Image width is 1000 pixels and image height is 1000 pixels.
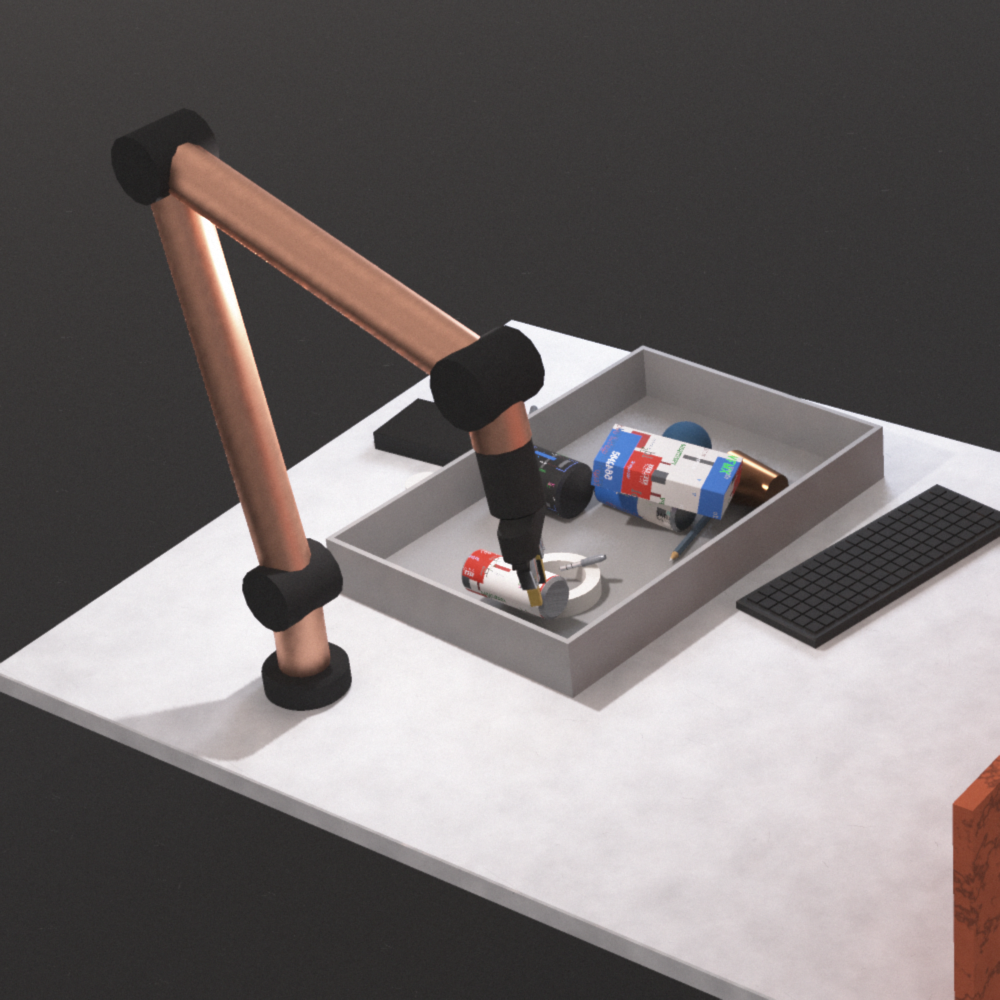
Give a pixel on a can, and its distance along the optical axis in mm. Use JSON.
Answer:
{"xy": [505, 586], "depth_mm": 3231}

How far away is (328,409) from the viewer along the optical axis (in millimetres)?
5074

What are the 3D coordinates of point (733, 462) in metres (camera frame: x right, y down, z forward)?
(0.289, -0.046, 3.374)

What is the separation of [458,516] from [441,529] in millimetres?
36

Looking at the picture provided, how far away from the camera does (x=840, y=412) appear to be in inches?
137.43

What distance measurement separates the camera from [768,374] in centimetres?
503.2

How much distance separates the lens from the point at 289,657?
3.15 meters

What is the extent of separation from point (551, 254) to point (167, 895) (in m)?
2.07

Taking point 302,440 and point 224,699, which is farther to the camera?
point 302,440

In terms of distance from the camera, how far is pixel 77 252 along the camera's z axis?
5.78 metres

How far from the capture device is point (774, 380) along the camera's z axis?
16.436 ft

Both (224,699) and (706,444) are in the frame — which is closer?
(224,699)

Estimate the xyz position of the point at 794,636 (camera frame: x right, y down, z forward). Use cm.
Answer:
(34.4, 16.0, 318.9)

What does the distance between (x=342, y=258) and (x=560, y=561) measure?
68.2cm

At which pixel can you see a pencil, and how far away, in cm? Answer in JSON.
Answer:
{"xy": [690, 537], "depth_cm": 338.4}

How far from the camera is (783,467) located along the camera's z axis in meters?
3.53

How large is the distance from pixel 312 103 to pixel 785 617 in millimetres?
3429

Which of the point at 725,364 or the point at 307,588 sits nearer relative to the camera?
the point at 307,588

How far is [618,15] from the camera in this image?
262.79 inches
